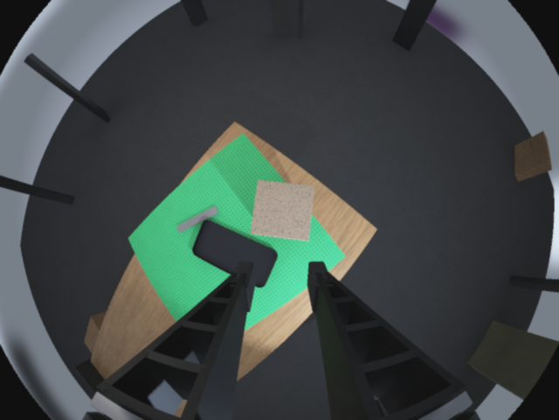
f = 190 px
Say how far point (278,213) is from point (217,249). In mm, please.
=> 274 millimeters.
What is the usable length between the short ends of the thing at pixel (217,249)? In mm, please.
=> 209 millimeters.
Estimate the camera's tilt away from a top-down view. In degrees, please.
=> 9 degrees.
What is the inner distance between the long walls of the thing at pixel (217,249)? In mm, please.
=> 99 millimeters.
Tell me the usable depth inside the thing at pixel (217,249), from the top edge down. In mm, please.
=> 13 millimeters.
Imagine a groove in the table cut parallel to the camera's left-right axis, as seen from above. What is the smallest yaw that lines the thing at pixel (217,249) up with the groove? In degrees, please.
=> 23 degrees.
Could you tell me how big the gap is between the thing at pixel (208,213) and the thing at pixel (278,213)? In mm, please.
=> 134 millimeters.
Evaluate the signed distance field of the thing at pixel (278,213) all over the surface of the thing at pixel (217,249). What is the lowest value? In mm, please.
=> 25 millimeters.
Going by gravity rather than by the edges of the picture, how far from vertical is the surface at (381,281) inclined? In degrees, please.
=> 90 degrees.
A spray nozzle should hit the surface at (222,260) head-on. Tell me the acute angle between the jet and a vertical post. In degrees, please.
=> 0 degrees.
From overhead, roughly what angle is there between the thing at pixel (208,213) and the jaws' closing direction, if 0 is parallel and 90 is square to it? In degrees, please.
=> 25 degrees.
